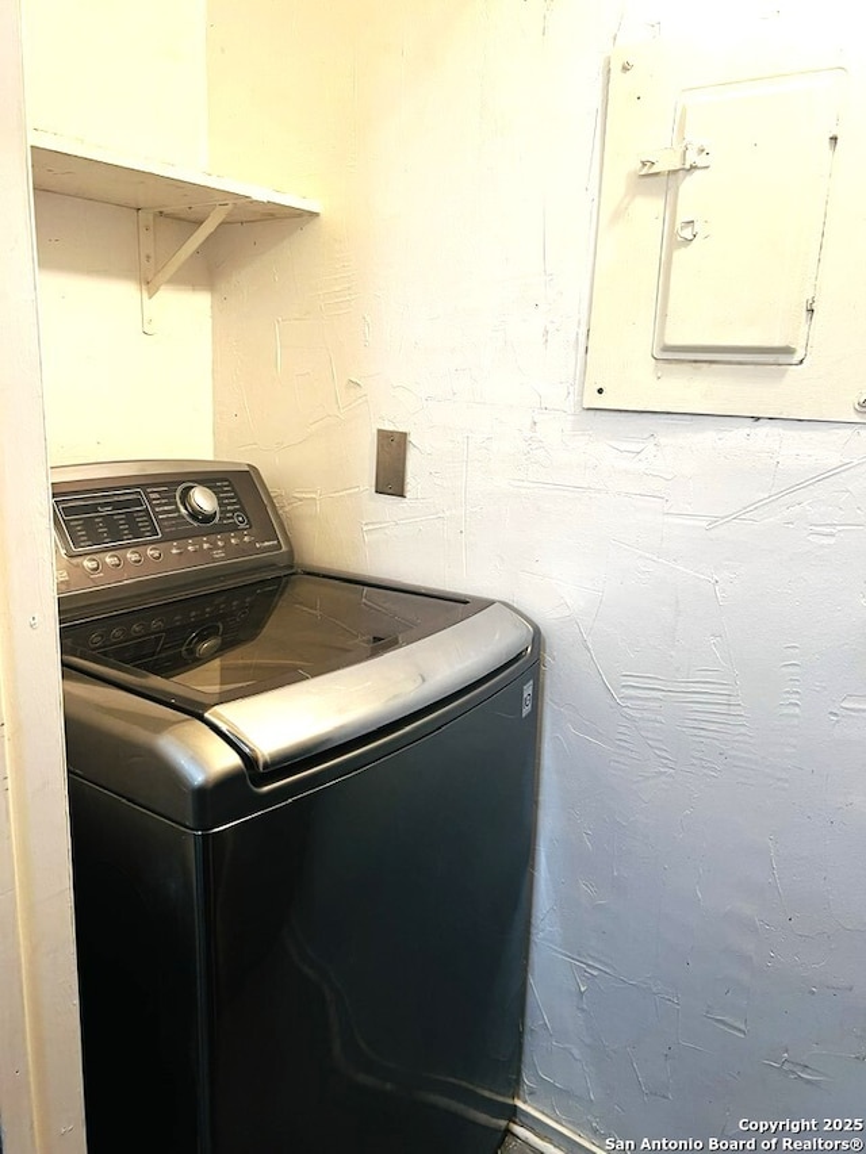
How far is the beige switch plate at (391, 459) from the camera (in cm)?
143.3
